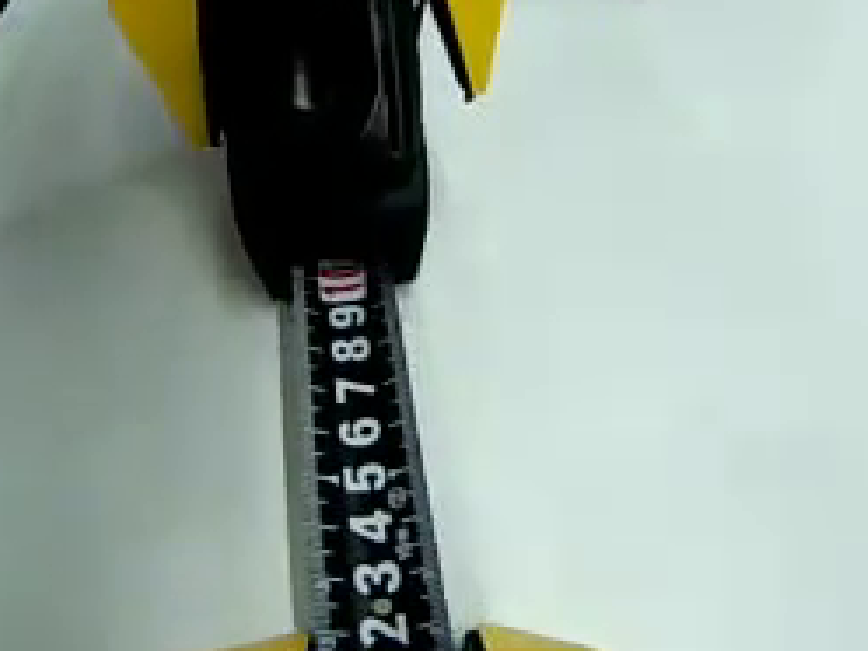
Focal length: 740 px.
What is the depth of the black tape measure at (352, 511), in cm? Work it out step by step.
Real size ≈ 2.5 cm
Endpoints: (291, 522), (426, 499)
Size in the image = √((426 − 291)² + (522 − 499)²) = 137 px
Distance from the camera = focal length × real size ÷ size in the image = 740 × 2.5 ÷ 137 = 13.5 cm
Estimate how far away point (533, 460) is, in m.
0.15
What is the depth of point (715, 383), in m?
0.16
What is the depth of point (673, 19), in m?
0.27
